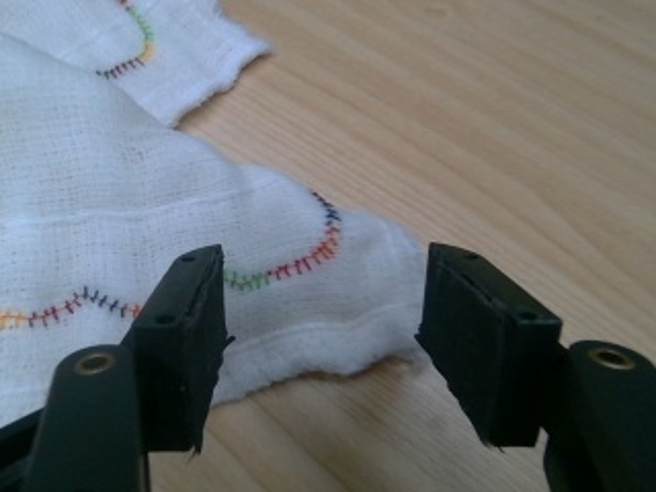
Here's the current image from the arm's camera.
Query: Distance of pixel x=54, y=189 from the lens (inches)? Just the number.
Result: 4.4
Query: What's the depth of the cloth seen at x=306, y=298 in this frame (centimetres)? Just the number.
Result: 10.3
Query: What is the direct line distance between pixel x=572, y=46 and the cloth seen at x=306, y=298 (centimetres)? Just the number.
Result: 17.7
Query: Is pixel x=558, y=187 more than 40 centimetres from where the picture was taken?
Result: Nope.
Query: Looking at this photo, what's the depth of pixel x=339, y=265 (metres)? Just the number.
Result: 0.108
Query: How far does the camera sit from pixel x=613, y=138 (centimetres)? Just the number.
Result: 17.7
